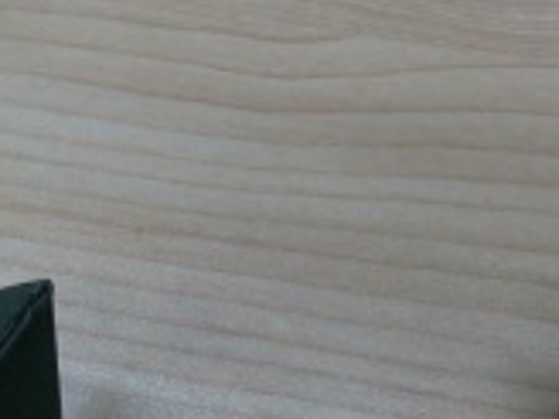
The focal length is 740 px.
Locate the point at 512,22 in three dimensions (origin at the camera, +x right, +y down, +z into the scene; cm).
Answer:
(4.6, -3.7, 15.3)

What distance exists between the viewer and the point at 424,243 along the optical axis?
12.2 centimetres

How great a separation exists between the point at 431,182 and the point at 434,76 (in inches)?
0.99

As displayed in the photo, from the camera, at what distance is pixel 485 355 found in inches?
4.36

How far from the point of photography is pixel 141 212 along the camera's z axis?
127mm

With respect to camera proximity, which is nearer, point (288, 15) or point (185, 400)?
point (185, 400)

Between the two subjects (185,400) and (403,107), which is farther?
(403,107)

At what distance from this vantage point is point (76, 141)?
136mm

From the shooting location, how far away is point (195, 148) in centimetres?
13.5

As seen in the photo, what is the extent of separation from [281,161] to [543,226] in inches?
1.79

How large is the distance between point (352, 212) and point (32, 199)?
0.056 m

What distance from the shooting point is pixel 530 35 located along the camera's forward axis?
15.0 centimetres

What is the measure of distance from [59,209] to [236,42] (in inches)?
1.96

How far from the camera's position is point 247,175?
0.430 feet

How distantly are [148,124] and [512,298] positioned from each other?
0.233 ft

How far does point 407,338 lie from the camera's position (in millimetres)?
112

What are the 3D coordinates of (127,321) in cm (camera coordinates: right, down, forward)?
(-2.4, 1.8, 11.5)

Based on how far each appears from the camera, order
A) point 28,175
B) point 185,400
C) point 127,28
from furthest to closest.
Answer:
point 127,28
point 28,175
point 185,400

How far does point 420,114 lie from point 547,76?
0.026 m

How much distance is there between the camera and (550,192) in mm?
128

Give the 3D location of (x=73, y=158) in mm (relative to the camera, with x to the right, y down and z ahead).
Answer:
(-37, -9, 134)

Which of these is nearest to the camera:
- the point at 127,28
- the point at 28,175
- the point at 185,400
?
the point at 185,400
